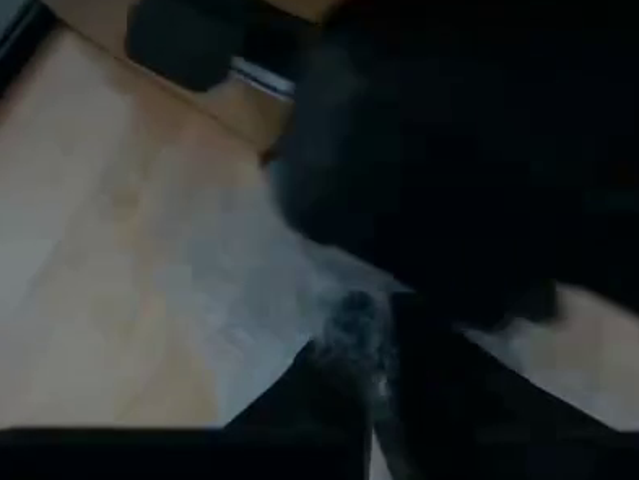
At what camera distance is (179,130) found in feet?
1.277

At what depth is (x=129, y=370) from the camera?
323 mm

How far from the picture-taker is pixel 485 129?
0.249 ft

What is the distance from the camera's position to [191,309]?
333mm

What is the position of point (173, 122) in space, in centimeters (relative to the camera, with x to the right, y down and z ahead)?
(-11.0, -8.8, 39.4)

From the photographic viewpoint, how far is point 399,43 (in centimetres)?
7.9

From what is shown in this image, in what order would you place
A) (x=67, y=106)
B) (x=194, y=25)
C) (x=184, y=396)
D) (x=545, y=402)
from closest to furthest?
1. (x=545, y=402)
2. (x=194, y=25)
3. (x=184, y=396)
4. (x=67, y=106)

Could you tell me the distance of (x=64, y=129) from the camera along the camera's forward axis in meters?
0.407

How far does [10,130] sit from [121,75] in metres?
0.097

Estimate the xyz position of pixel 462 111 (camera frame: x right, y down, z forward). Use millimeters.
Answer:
(21, -19, 76)

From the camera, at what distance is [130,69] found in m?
0.422

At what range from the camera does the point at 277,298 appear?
327 millimetres

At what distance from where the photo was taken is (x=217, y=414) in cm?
30.5

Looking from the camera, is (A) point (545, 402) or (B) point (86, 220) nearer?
(A) point (545, 402)

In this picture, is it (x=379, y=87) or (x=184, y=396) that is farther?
(x=184, y=396)

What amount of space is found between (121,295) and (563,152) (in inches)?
12.53

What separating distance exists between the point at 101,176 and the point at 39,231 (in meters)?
0.057

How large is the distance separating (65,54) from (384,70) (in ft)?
1.458

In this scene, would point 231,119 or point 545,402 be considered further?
point 231,119

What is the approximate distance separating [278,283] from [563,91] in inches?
10.45

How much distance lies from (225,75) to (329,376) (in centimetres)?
9.9

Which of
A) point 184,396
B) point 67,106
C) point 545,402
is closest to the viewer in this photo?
point 545,402

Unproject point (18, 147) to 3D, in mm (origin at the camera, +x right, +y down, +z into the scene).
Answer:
(-233, -72, 407)
